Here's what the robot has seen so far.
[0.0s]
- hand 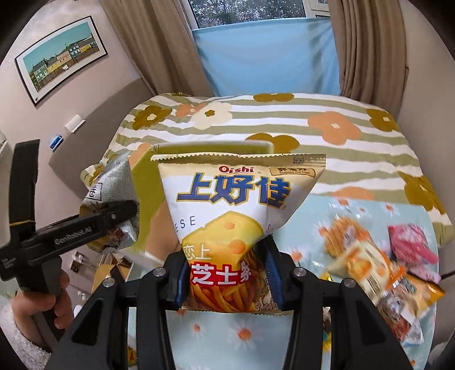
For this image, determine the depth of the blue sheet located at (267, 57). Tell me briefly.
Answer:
That's 103.3 centimeters.
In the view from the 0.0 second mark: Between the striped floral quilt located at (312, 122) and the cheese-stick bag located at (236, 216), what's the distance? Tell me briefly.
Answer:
88.7 centimeters
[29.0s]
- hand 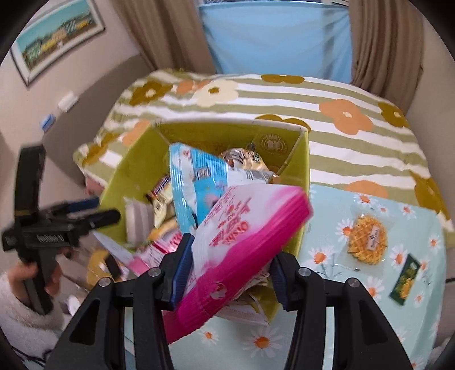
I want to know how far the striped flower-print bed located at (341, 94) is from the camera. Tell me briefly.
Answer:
I'd estimate 70.3 centimeters.
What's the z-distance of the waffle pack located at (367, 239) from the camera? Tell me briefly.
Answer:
I'd say 21.8 centimeters.
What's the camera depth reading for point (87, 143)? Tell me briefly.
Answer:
It's 82.9 centimeters away.
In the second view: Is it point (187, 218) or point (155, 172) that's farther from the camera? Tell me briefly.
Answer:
The more distant is point (155, 172).
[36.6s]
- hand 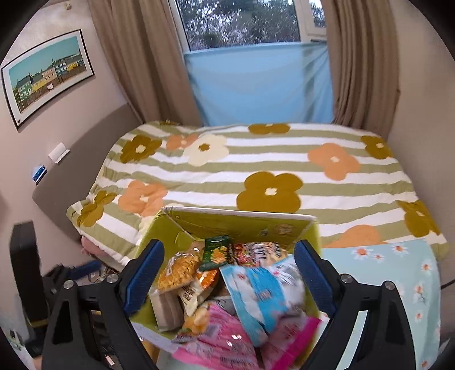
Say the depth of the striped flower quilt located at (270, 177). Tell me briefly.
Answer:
About 79.0 centimeters from the camera.
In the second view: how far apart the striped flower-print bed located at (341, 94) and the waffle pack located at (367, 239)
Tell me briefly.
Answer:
~89.9 centimeters
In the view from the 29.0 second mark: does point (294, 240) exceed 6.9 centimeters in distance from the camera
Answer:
Yes.
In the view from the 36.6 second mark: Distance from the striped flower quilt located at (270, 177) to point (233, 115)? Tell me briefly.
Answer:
approx 83.5 centimeters
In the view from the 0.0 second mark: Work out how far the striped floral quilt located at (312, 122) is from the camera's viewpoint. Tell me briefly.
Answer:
Close to 76.6 centimeters.
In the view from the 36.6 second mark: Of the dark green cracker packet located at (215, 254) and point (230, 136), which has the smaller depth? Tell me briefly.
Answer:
Closer: the dark green cracker packet located at (215, 254)
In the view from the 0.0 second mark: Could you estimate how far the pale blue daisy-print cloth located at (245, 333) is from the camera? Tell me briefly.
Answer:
Looks like 23.1 centimeters.
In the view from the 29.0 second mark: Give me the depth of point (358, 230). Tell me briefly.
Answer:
23.4 centimeters from the camera.
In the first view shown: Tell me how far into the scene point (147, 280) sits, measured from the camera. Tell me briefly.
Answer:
It's about 7.1 centimeters away.
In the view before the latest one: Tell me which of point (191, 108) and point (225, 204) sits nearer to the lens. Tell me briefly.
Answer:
Pretty sure it's point (225, 204).
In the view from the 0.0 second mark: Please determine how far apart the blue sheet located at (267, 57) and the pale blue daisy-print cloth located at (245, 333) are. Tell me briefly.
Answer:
About 156.1 centimeters.
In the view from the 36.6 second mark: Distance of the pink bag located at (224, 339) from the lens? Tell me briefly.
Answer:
It's 16.2 centimeters away.
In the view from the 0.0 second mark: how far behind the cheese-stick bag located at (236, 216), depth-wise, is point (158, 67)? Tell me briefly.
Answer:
It's 107.7 centimeters farther away.
